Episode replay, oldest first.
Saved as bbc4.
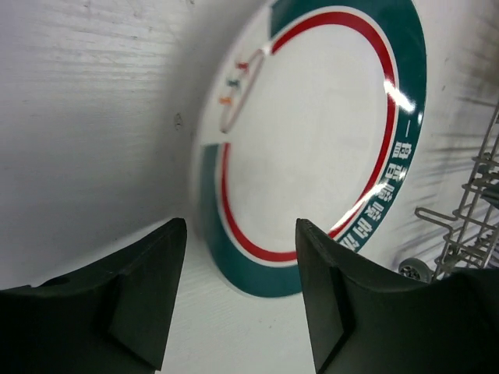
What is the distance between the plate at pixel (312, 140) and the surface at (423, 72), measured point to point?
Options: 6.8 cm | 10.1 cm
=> 10.1 cm
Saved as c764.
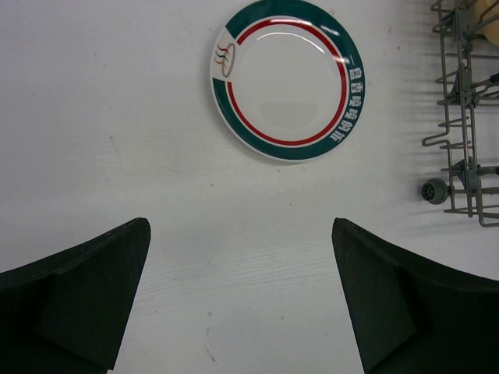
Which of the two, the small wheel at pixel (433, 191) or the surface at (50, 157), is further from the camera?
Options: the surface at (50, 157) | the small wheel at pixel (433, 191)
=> the small wheel at pixel (433, 191)
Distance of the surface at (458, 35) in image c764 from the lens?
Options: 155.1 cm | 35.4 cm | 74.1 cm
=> 35.4 cm
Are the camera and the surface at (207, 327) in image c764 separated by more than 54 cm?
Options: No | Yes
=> No
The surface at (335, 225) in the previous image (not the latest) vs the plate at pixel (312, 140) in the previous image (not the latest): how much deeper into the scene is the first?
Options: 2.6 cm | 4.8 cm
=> 4.8 cm
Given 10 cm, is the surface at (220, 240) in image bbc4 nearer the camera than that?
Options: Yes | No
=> No
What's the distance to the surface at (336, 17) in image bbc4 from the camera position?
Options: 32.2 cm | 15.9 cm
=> 15.9 cm
